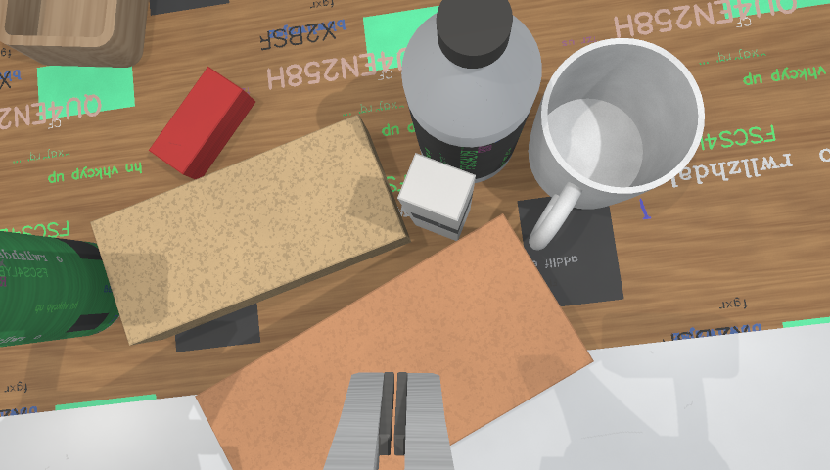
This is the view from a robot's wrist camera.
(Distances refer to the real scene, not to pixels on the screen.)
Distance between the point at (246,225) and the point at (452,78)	17.4 centimetres
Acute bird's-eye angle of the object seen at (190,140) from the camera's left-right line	56 degrees
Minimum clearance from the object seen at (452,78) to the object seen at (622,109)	0.6 centimetres
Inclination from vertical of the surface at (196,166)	0 degrees
